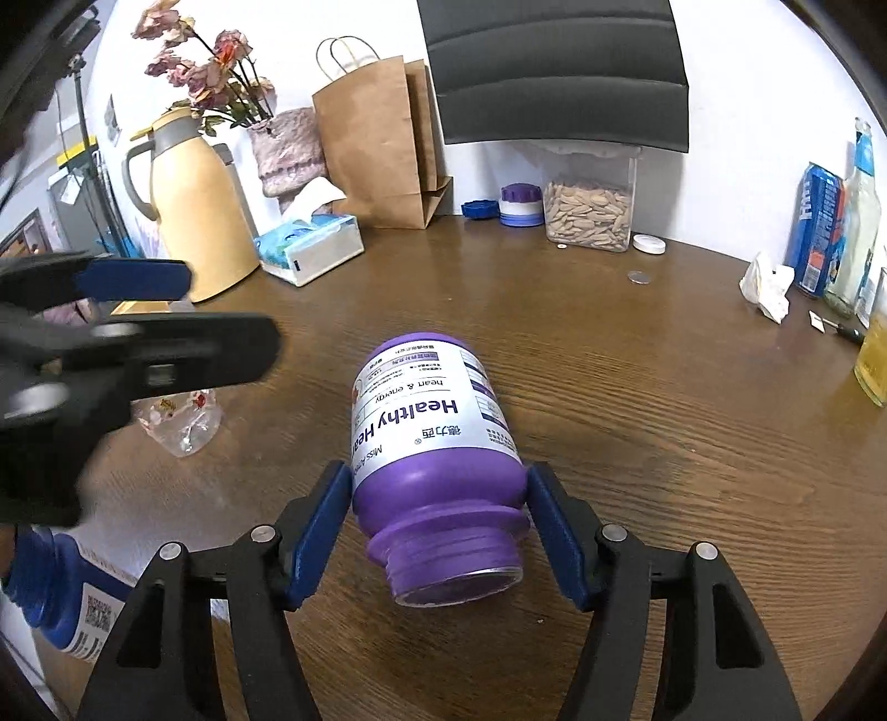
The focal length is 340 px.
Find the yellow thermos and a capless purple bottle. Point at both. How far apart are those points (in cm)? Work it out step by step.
Yellow thermos: pixel (193, 210), depth ≈ 34.5 cm
Capless purple bottle: pixel (426, 421), depth ≈ 10.6 cm
Offset across the image ≈ 42.1 cm
Depth offset = 34.5 - 10.6 = 23.9 cm
Total distance = √(offset across the image² + depth offset²) = √(42.1² + 23.9²) = 48.4 cm
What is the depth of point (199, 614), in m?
0.050
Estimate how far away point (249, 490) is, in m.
0.170
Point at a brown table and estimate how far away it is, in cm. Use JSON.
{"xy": [637, 416], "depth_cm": 16.7}
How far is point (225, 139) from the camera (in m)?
0.437
